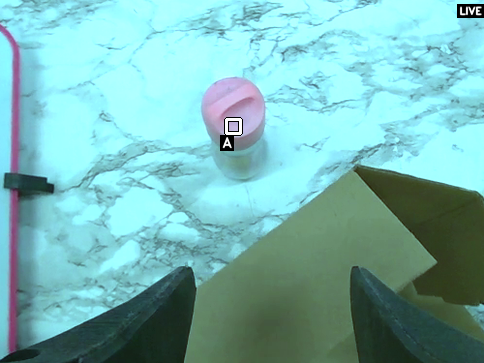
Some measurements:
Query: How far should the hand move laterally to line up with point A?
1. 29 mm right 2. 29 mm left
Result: 2
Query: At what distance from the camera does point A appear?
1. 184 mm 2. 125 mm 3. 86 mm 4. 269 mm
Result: 4
